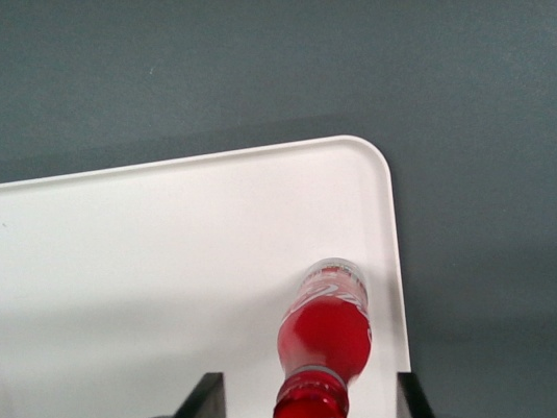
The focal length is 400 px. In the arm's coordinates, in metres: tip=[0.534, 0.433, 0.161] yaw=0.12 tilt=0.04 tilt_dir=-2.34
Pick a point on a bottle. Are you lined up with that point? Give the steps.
Bottle: at (324, 338)
Going straight down, the gripper lands at: (305, 388)
Offset right in the picture ≈ 0.006 m
Offset up in the picture ≈ 0.004 m
Picture right, in the arm's axes = (cos(yaw), sin(yaw)) = (cos(0.12), sin(0.12)) = (0.993, 0.120)
Picture up, in the arm's axes = (-sin(yaw), cos(yaw)) = (-0.120, 0.993)
Move = offset right × picture right + offset up × picture up = 0.006 × (0.993, 0.120) + 0.004 × (-0.120, 0.993) = (0.005, 0.005) m
Goal = tip + move = (0.534, 0.433) + (0.005, 0.005) = (0.539, 0.438) m
Length of the move = √(0.005² + 0.005²) = 0.007 m
Lined up (within 0.02 m)? 0.007 < 0.02, so yes
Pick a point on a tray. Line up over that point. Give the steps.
Tray: at (146, 276)
Going straight down, the gripper lands at: (305, 388)
Offset right in the picture ≈ -0.149 m
Offset up in the picture ≈ 0.007 m
Picture right, in the arm's axes = (cos(yaw), sin(yaw)) = (cos(0.12), sin(0.12)) = (0.993, 0.120)
Picture up, in the arm's axes = (-sin(yaw), cos(yaw)) = (-0.120, 0.993)
Move = offset right × picture right + offset up × picture up = -0.149 × (0.993, 0.120) + 0.007 × (-0.120, 0.993) = (-0.149, -0.011) m
Goal = tip + move = (0.534, 0.433) + (-0.149, -0.011) = (0.385, 0.422) m
Length of the move = √((-0.149)² + (-0.011)²) = 0.149 m
Lined up already (within 0.02 m)? 0.149 ≥ 0.02, so no
